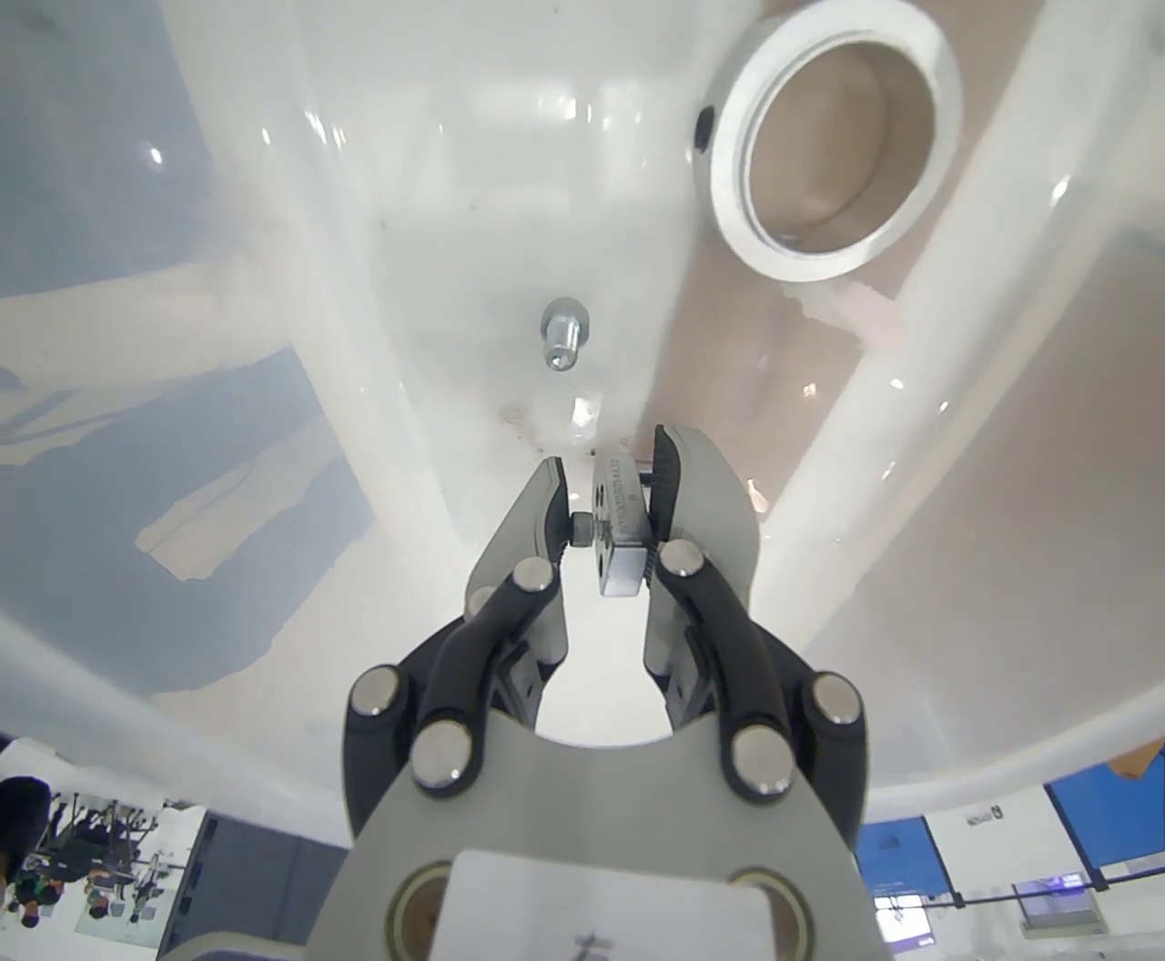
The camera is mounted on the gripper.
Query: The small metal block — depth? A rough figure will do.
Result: 0.11 metres
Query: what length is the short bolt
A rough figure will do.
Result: 0.02 metres
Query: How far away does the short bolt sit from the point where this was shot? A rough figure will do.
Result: 0.11 metres
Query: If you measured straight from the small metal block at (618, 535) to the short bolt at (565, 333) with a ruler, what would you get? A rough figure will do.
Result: 0.05 metres
